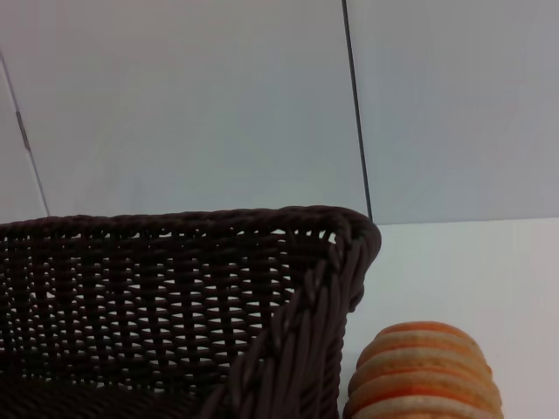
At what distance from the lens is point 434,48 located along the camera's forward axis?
0.489 meters

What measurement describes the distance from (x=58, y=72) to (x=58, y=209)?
0.608 feet

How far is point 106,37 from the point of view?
0.592 metres

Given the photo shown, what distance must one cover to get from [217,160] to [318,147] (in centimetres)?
12.3

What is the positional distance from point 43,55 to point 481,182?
0.513 meters

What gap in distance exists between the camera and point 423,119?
0.521 meters

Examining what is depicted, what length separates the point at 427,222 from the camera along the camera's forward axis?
569mm

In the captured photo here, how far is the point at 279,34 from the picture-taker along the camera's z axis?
0.534m

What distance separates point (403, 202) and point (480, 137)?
10.3 centimetres

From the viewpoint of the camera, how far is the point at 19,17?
2.021 feet

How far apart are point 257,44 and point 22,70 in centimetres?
30.5

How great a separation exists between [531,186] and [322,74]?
0.232m

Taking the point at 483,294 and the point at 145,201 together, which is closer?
the point at 483,294

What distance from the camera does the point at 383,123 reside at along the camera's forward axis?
53.6 cm

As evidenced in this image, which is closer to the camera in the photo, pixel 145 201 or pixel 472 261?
pixel 472 261

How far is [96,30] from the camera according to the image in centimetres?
59.3

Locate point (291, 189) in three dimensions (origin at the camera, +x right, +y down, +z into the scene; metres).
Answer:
(0.007, -0.024, 0.601)

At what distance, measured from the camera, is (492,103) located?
1.625 feet

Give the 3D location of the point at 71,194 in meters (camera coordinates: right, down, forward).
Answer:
(-0.281, -0.022, 0.699)

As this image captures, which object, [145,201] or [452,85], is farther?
[145,201]

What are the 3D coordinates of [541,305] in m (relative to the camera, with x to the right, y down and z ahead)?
(0.195, 0.072, 0.406)
